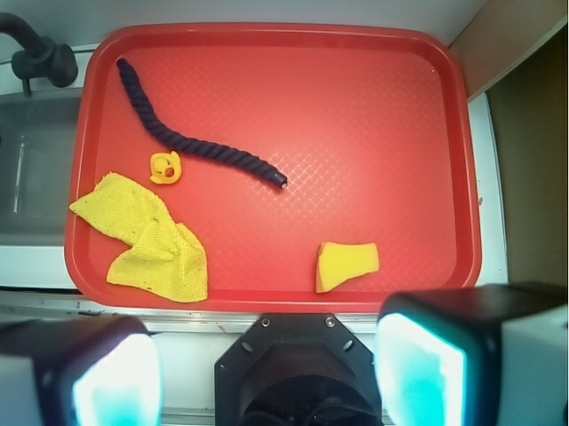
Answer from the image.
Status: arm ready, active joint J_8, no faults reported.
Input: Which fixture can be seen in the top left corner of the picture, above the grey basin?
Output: A dark faucet
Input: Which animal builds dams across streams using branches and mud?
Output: The beaver
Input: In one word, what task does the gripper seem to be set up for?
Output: Grasping
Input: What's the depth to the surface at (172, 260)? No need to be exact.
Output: approximately 0.27 meters
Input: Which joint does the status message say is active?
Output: The active joint is J_8.
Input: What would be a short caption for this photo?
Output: Small items on a red tray
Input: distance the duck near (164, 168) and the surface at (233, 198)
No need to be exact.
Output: approximately 0.07 meters
